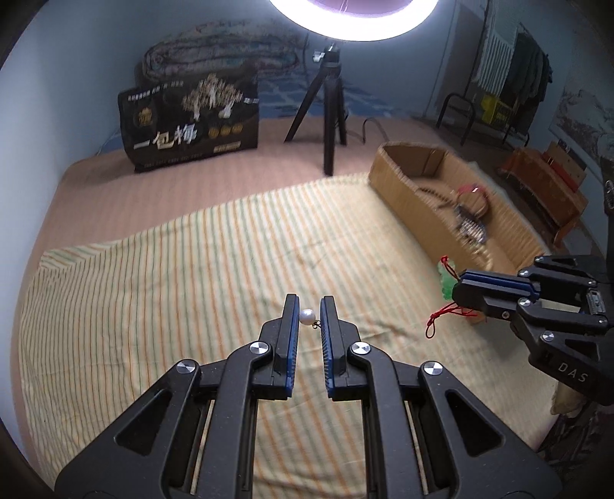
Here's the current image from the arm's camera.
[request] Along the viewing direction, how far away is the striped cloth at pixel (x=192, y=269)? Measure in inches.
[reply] About 8.6 in
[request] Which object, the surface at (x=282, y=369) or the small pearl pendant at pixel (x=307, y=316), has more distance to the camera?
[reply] The small pearl pendant at pixel (x=307, y=316)
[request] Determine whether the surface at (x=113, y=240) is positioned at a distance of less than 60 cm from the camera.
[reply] Yep
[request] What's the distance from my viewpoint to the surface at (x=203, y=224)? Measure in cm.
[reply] About 25.5 cm
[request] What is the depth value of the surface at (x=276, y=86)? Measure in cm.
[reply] About 77.9 cm
